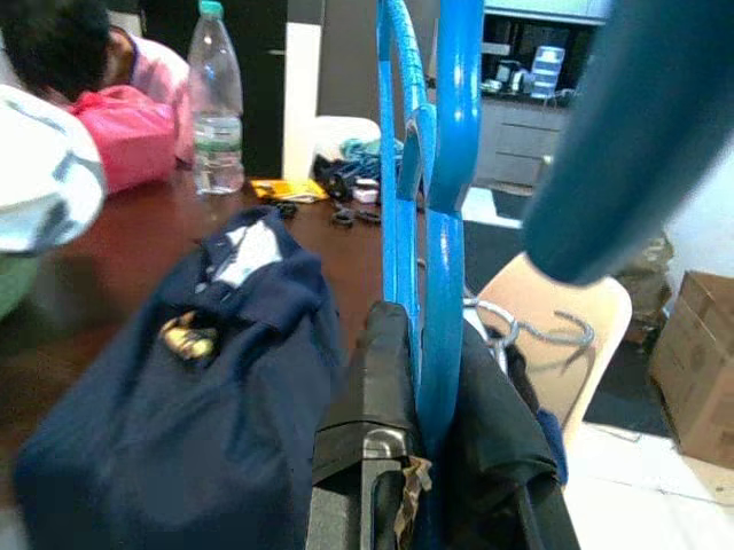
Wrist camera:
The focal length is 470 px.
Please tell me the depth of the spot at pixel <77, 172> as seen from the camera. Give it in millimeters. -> Approximately 320 millimeters.
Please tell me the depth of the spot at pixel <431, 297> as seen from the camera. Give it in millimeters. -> Approximately 67 millimeters.
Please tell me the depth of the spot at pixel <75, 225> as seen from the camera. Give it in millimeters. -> Approximately 309 millimeters.
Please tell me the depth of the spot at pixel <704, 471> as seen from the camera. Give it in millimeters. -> Approximately 1245 millimeters.
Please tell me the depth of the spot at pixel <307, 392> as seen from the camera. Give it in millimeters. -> Approximately 305 millimeters.
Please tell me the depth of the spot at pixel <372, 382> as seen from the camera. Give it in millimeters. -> Approximately 70 millimeters.
